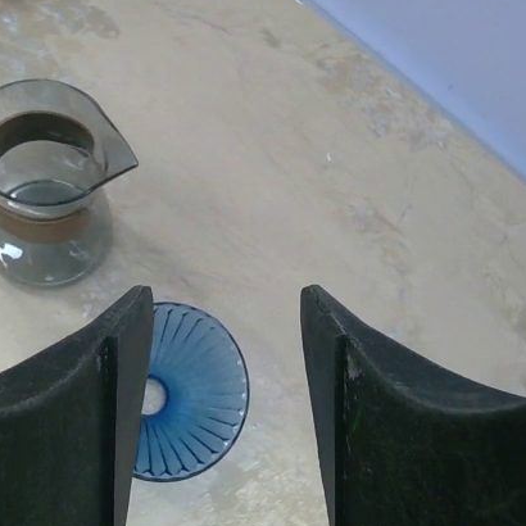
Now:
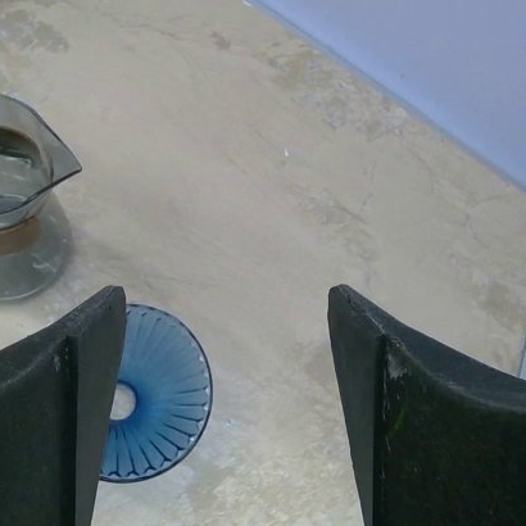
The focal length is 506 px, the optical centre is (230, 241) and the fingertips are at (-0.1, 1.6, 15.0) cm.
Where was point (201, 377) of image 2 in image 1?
[238, 381]
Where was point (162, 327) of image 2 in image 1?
[201, 328]
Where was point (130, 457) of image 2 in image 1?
[162, 456]
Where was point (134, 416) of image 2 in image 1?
[164, 412]
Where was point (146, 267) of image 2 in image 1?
[184, 263]
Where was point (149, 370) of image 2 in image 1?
[183, 368]
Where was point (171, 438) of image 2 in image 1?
[204, 440]
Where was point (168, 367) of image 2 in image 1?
[204, 367]
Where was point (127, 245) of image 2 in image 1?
[166, 239]
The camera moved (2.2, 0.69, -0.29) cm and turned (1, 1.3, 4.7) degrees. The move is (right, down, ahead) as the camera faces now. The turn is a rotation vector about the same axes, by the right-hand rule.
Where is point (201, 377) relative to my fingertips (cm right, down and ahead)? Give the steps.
In image 1: (238, 381)
Lens distortion: small
With the camera's turn undone = (238, 381) rotated by (-1, -1.3, -4.7) degrees = (238, 390)
Parallax in x = 238 - 201 = 37 px
Pixels from centre = 238 - 230 = 8 px
Depth = (focal length × move right - pixels from centre × move ahead) / parallax = (506 × 2.2 - 8 × (-0.29)) / 37 = (1113.2 - (-2.32)) / 37 = 1115.52 / 37 = 30.1 cm
Right of the camera = (x - centre x) × depth / focal length = (201 - 230) × 30.1 / 506 = -1.7 cm
Down from the camera = (y - centre y) × depth / focal length = (377 - 241) × 30.1 / 506 = 8.1 cm
Offset = (right, down, depth) - fingertips = (-1.7, 8.1, 30.1) - (-0.1, 1.6, 15.0) = (-1.6, 6.5, 15.1) cm
Would closing now pinch that exact spot? no
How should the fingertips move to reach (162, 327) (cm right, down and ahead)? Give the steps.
In image 1: (201, 328)
Lens distortion: small
With the camera's turn undone = (201, 328) rotated by (-1, -1.3, -4.7) degrees = (197, 340)
Parallax in x = 197 - 162 = 35 px
Pixels from centre = 197 - 230 = -33 px
Depth = (focal length × move right - pixels from centre × move ahead) / parallax = (506 × 2.2 - (-33) × (-0.29)) / 35 = (1113.2 - 9.57) / 35 = 1103.63 / 35 = 31.5 cm
Right of the camera = (x - centre x) × depth / focal length = (162 - 230) × 31.5 / 506 = -4.2 cm
Down from the camera = (y - centre y) × depth / focal length = (327 - 241) × 31.5 / 506 = 5.4 cm
Offset = (right, down, depth) - fingertips = (-4.2, 5.4, 31.5) - (-0.1, 1.6, 15.0) = (-4.1, 3.8, 16.5) cm
Would closing now pinch that exact spot? no
